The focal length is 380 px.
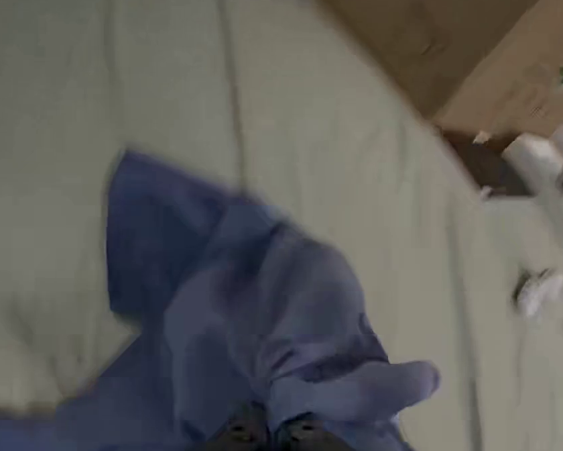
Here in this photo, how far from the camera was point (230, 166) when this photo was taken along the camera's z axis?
1.234 ft

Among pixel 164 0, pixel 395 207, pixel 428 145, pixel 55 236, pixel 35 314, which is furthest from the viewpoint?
pixel 428 145

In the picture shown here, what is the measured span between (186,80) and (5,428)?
1.297ft

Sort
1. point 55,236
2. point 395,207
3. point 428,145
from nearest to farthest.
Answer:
point 55,236
point 395,207
point 428,145

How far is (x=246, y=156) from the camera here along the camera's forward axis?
15.52 inches

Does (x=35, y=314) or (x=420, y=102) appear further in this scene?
(x=420, y=102)

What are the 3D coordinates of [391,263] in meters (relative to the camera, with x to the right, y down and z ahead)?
(0.118, 0.040, 0.400)

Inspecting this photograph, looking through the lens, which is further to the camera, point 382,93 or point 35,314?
point 382,93

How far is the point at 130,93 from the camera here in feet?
1.24

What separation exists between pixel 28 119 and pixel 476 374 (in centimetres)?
53.3

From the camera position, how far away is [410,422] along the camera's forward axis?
303 millimetres

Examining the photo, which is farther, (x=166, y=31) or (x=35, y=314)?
(x=166, y=31)

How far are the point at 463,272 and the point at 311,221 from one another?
0.22m

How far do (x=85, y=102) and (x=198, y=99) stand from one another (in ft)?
0.41

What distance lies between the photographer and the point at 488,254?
20.03 inches

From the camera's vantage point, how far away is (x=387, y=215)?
441mm

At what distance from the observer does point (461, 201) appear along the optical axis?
1.802 feet

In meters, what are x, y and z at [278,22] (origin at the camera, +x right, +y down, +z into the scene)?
(-0.004, -0.367, 0.630)

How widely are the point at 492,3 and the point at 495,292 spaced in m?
0.47

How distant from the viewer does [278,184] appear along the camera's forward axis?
39.1cm

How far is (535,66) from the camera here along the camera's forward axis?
1.912 ft

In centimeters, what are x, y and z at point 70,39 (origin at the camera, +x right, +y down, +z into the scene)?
(-25.7, -23.3, 39.0)

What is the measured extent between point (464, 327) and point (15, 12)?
2.283 feet
